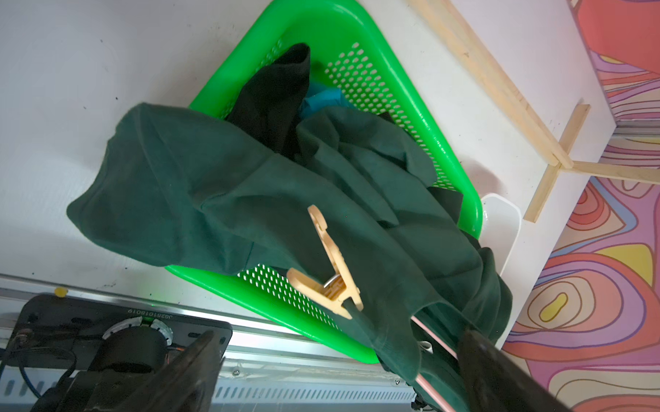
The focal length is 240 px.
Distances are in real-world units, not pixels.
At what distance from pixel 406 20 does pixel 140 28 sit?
0.307 metres

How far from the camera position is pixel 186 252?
190 millimetres

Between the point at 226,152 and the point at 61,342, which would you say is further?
the point at 61,342

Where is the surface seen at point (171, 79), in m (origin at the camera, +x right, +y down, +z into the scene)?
(-0.155, -0.117, 0.245)

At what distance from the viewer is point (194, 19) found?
0.791ft

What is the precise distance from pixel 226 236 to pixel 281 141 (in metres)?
0.088

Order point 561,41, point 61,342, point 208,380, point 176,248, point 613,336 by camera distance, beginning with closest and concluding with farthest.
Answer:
point 208,380 → point 176,248 → point 61,342 → point 561,41 → point 613,336

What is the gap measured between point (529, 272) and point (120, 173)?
864 mm

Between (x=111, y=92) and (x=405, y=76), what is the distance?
0.276 metres

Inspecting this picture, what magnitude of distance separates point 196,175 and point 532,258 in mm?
813

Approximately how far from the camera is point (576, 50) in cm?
50.3

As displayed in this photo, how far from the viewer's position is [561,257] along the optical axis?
702 mm

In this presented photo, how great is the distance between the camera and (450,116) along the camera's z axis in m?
0.404

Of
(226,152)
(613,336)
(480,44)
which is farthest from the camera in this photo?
(613,336)

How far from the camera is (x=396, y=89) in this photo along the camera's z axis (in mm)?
248

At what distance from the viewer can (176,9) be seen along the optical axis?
0.234m

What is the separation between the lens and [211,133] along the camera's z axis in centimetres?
15.7

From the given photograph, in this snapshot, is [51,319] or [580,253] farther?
[580,253]

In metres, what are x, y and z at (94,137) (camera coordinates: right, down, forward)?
(-0.218, -0.060, 0.233)

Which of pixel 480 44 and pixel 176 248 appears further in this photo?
pixel 480 44

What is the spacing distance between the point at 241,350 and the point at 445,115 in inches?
18.29

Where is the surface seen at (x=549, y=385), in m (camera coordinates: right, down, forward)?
(0.582, 0.447, 0.627)

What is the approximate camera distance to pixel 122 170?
179 millimetres
